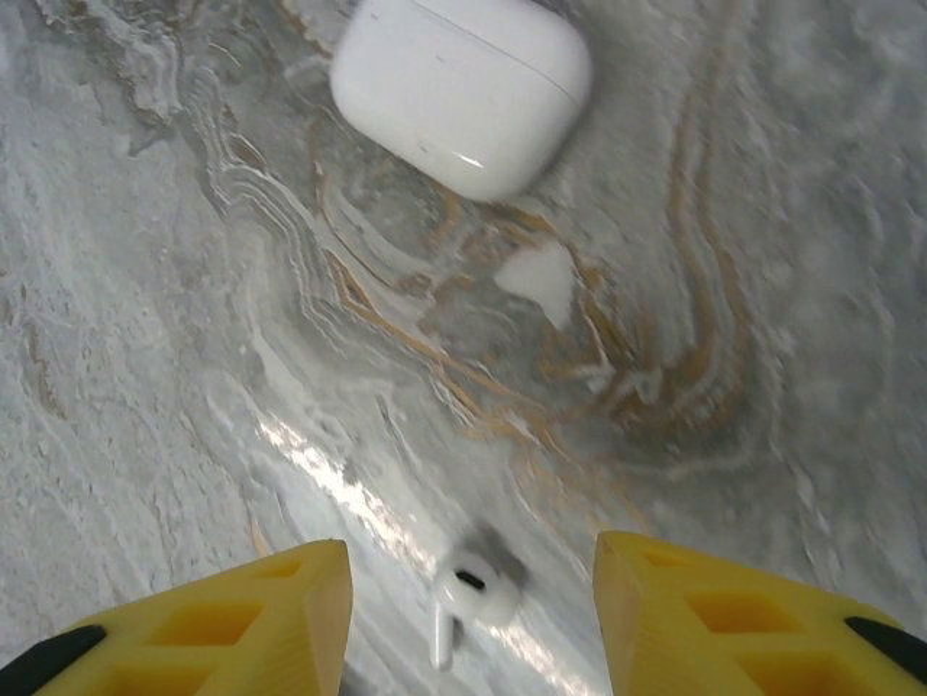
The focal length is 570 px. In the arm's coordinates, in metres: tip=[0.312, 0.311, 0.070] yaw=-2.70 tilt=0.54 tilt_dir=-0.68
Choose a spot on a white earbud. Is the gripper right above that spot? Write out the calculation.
White earbud: pixel (471, 590)
Spot straight below the gripper: (524, 492)
Gap right in the picture ≈ -0.011 m
Gap up in the picture ≈ -0.021 m
Picture right, in the arm's axes = (cos(yaw), sin(yaw)) = (cos(-2.70), sin(-2.70)) = (-0.904, -0.427)
Picture up, in the arm's axes = (-sin(yaw), cos(yaw)) = (0.427, -0.904)
Move = gap right × picture right + gap up × picture up = -0.011 × (-0.904, -0.427) + (-0.021) × (0.427, -0.904) = (0.001, 0.024) m
New position = tip + move = (0.312, 0.311) + (0.001, 0.024) = (0.313, 0.335) m
Distance to move = √(0.001² + 0.024²) = 0.024 m
Lined up (within 0.02 m)? 0.024 ≥ 0.02, so no
